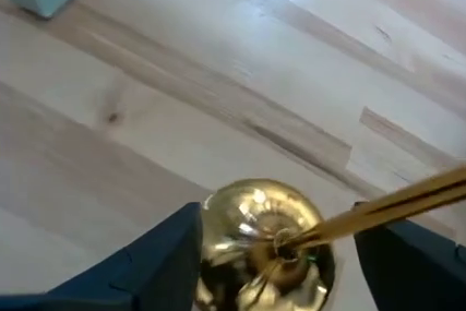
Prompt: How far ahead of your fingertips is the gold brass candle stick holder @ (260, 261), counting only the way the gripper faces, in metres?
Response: 0.024

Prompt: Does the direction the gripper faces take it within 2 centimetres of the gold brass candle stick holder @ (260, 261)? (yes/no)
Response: no

